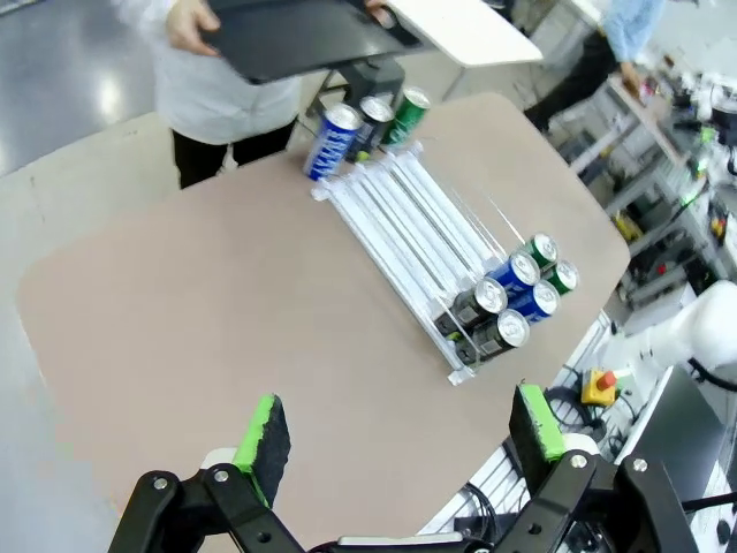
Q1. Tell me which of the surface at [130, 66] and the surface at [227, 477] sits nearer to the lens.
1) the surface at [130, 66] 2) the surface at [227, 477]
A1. 2)

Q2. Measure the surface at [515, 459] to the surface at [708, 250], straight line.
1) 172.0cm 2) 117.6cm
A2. 1)

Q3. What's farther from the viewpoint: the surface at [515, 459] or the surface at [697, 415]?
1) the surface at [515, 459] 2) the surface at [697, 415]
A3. 2)

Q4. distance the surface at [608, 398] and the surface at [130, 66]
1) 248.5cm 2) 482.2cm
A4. 1)

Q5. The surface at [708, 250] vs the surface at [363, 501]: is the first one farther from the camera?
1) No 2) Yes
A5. 2)

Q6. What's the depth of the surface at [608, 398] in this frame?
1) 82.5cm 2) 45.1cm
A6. 1)

